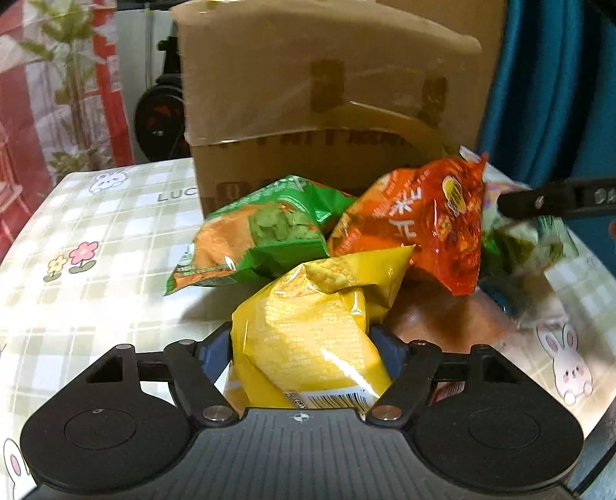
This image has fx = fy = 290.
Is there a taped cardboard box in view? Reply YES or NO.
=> YES
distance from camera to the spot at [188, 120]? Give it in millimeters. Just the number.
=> 212
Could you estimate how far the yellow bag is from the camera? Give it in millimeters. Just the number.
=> 112
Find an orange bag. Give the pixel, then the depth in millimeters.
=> [424, 231], 156mm
